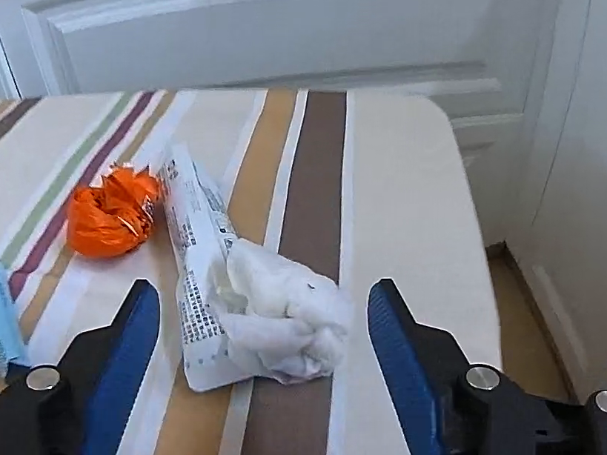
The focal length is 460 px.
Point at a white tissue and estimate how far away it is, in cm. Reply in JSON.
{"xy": [286, 318], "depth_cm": 14.6}
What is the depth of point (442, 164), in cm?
26.1
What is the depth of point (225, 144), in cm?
30.0
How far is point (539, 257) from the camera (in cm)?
71.1
